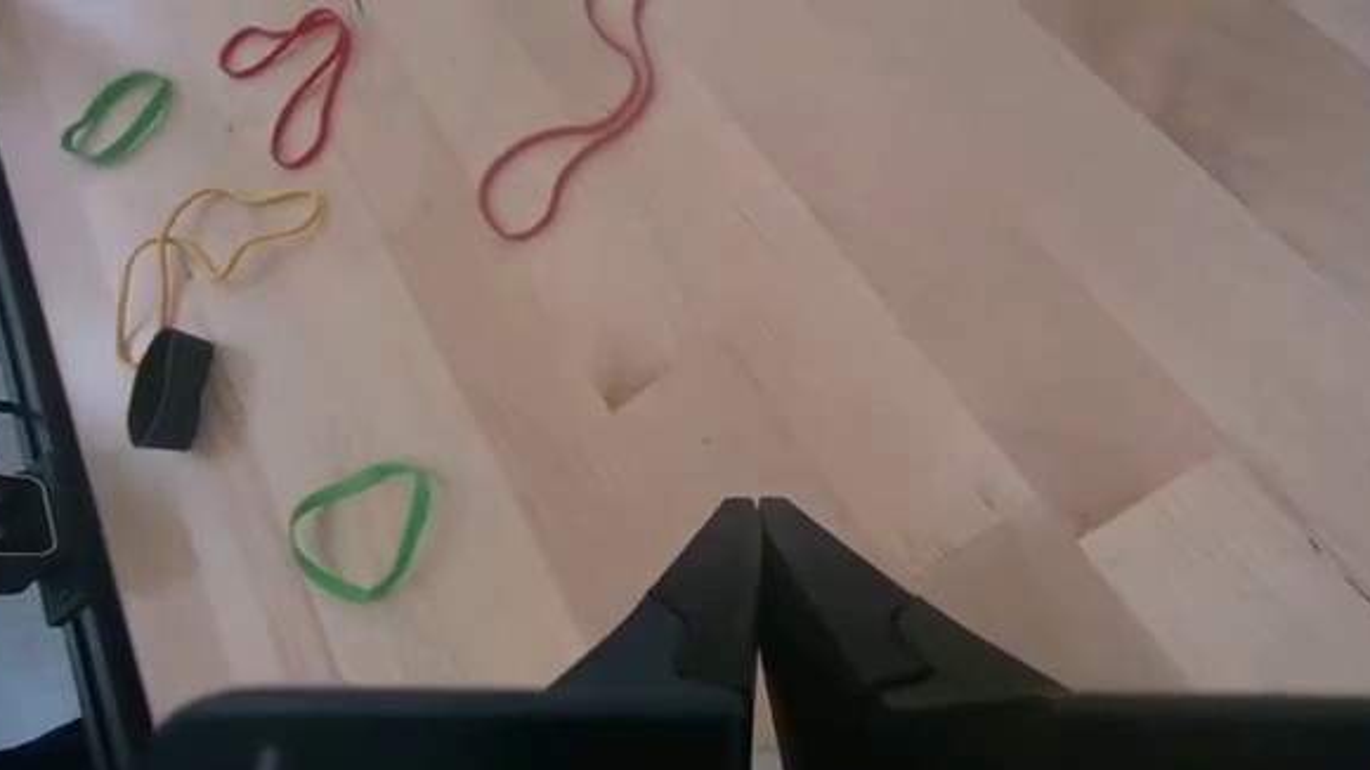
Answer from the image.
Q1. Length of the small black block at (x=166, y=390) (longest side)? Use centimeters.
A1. 5.0 centimeters end to end.

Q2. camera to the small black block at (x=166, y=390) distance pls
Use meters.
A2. Maybe 0.324 meters.

